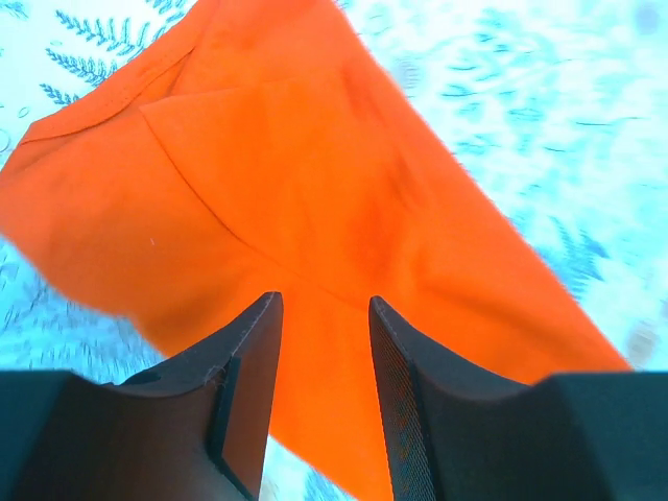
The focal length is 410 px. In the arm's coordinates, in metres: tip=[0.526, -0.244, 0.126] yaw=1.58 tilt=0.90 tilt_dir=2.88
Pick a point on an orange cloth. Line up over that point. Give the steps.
Orange cloth: at (252, 161)
Spot straight below the gripper: (271, 280)
Gap right in the image ≈ -0.012 m
Gap up in the image ≈ 0.068 m
Image right, in the arm's axes = (cos(yaw), sin(yaw)) = (cos(1.58), sin(1.58)) = (-0.009, 1.000)
Image up, in the arm's axes = (-sin(yaw), cos(yaw)) = (-1.000, -0.009)
Move = gap right · image right + gap up · image up = -0.012 · (-0.009, 1.000) + 0.068 · (-1.000, -0.009) = (-0.068, -0.013) m
Goal = tip + move = (0.526, -0.244) + (-0.068, -0.013) = (0.458, -0.257) m
Length of the move = √((-0.068)² + (-0.013)²) = 0.069 m
Lined up already (within 0.02 m)? 0.069 ≥ 0.02, so no
